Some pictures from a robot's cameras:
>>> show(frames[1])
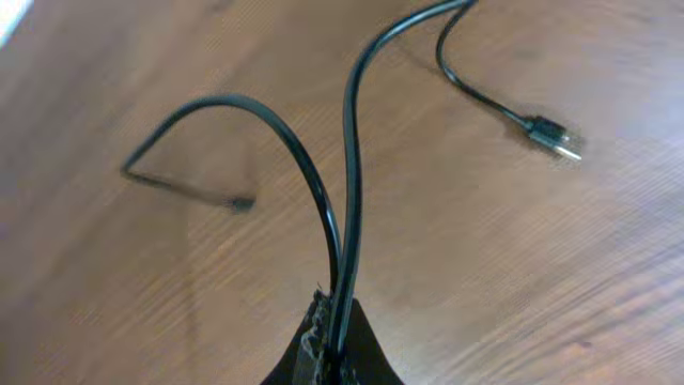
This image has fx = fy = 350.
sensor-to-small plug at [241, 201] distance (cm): 24.1
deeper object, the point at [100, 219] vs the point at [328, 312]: point at [100, 219]
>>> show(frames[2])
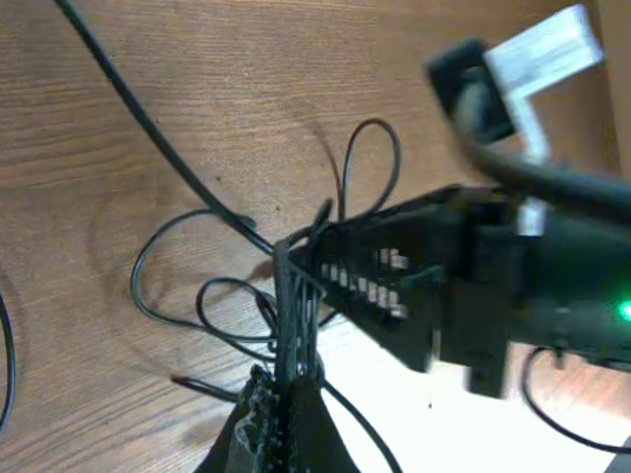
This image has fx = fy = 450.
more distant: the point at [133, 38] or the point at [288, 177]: point at [288, 177]
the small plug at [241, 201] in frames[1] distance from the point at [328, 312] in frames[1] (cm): 17.3
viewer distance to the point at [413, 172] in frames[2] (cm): 43.6
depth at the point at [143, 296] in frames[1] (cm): 26.9
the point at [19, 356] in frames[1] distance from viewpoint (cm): 30.7
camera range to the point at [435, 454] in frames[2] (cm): 43.9
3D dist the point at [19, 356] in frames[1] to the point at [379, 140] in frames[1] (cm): 37.0
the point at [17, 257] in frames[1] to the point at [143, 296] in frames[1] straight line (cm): 12.7
